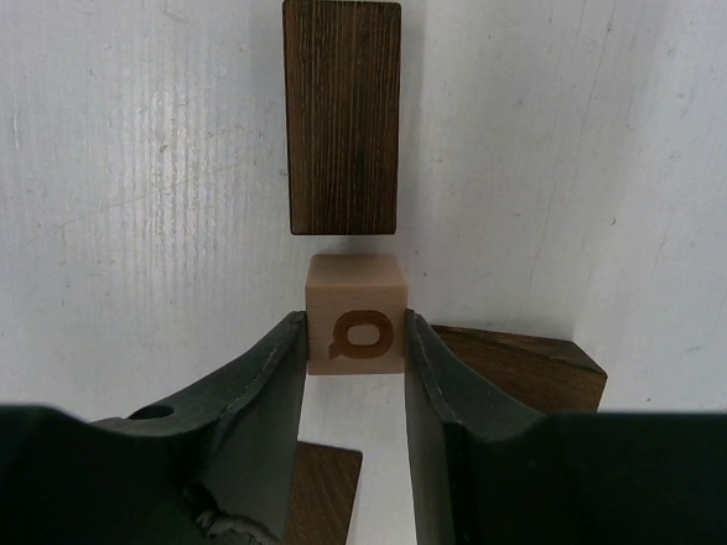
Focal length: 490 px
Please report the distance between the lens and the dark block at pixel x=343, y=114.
12.6 centimeters

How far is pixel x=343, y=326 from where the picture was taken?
14.2 centimeters

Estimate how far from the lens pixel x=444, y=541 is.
7.0 centimeters

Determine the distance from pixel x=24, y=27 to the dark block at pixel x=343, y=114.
10.1 centimeters

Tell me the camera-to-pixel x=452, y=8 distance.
14.7 centimeters

